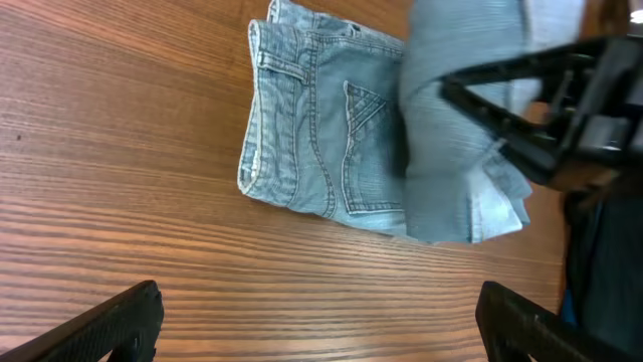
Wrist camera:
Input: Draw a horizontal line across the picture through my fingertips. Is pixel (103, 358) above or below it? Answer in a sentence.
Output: Pixel (103, 358) appears below the fingertips in the picture.
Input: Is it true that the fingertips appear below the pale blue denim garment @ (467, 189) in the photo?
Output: Yes.
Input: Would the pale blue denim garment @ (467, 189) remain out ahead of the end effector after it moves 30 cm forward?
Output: no
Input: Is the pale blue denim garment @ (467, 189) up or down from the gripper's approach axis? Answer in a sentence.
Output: In the gripper's frame, pointing straight at the pale blue denim garment @ (467, 189) requires the gripper to move down.
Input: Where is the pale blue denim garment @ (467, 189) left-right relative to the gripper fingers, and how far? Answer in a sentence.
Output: Seen from the wrist camera, the pale blue denim garment @ (467, 189) is offset from the fingertips by 9.3 cm right.
